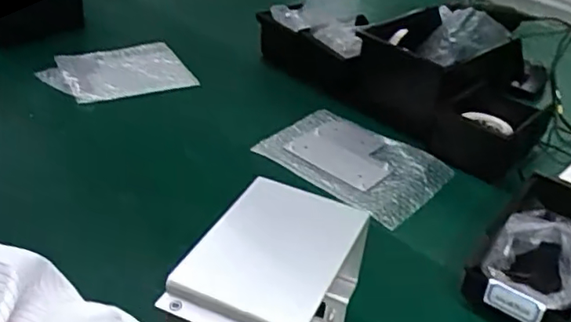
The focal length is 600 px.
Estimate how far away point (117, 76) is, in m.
0.889
